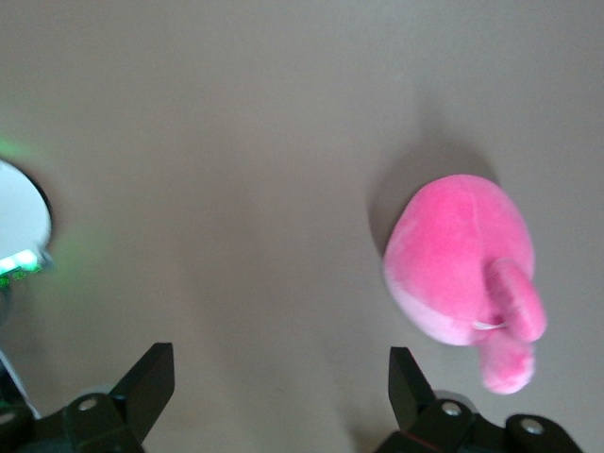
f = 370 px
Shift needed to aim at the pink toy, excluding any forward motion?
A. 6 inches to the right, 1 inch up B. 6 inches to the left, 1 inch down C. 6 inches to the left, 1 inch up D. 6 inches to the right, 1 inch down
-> A
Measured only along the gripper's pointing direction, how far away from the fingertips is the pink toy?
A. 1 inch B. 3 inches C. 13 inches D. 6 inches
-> D
